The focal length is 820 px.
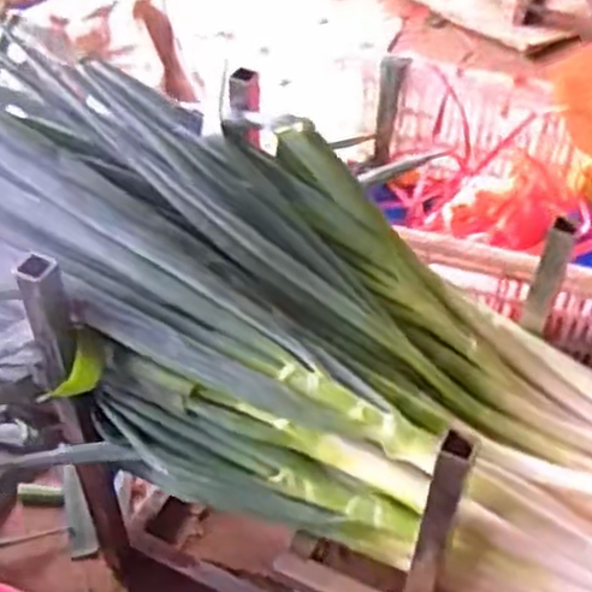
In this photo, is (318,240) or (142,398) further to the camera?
(318,240)

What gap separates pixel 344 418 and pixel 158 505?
44.2 centimetres

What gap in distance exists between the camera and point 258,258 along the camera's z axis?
74.9 centimetres

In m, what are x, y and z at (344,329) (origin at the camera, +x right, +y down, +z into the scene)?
(0.044, 0.032, 0.747)

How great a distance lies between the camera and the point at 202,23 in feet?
5.898

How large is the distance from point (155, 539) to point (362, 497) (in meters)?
0.360

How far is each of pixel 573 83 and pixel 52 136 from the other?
0.571m

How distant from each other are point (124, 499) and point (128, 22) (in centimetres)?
81.5

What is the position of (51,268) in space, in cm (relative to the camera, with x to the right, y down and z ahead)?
(-19.0, -1.9, 64.3)

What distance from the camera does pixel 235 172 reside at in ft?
2.641

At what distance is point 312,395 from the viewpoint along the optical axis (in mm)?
656

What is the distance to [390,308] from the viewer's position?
2.548ft

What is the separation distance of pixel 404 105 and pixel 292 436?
0.676 m

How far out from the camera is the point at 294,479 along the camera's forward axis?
28.15 inches

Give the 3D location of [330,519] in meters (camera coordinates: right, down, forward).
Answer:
(0.031, 0.200, 0.717)

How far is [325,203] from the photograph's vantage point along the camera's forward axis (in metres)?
0.795

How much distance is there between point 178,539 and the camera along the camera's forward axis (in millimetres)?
986

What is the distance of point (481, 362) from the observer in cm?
78.6

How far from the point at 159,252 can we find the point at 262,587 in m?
0.447
